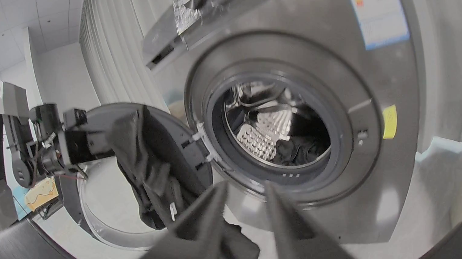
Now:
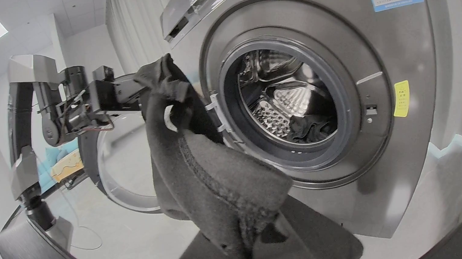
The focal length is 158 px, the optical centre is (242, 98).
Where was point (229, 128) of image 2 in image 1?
[218, 157]
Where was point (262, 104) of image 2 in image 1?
[245, 128]
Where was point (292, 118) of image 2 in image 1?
[278, 142]
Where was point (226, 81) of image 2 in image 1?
[214, 110]
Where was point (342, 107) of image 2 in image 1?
[335, 133]
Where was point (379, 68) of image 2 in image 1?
[368, 96]
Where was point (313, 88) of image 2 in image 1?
[295, 110]
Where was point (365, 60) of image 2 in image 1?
[356, 90]
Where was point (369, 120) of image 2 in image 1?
[360, 142]
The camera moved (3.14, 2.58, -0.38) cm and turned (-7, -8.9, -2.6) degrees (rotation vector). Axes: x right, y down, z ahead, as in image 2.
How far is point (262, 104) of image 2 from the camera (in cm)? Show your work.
In image 1: (245, 128)
Lens distortion: small
With the camera's turn undone = (245, 128) rotated by (7, 8.9, 2.6) degrees = (269, 109)
Disparity in x = 269 − 262 = 7 px, too small to triangulate
Estimated depth ≈ 70.5 cm
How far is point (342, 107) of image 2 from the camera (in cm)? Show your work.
In image 1: (335, 133)
Lens distortion: too large to triangulate
Estimated depth ≈ 22.8 cm
